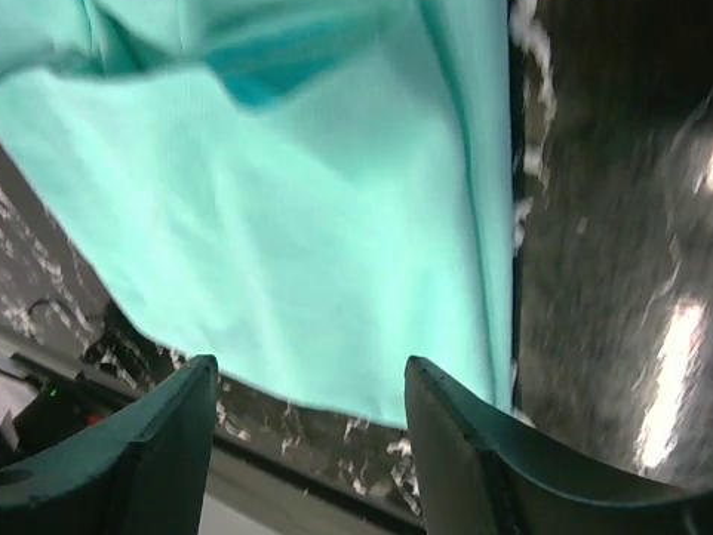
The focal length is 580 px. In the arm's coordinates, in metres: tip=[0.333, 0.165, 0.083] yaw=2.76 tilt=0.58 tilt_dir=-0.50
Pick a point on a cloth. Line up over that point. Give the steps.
Cloth: at (180, 67)
Spot straight below the gripper: (416, 233)
Offset right in the picture ≈ -0.078 m
Offset up in the picture ≈ 0.042 m
Picture right, in the arm's axes = (cos(yaw), sin(yaw)) = (cos(2.76), sin(2.76)) = (-0.928, 0.372)
Picture up, in the arm's axes = (-sin(yaw), cos(yaw)) = (-0.372, -0.928)
Move = offset right × picture right + offset up × picture up = -0.078 × (-0.928, 0.372) + 0.042 × (-0.372, -0.928) = (0.057, -0.068) m
New position = tip + move = (0.333, 0.165) + (0.057, -0.068) = (0.390, 0.097) m
Distance to move = √(0.057² + (-0.068)²) = 0.089 m
Already lined up (within 0.02 m)? 0.089 ≥ 0.02, so no
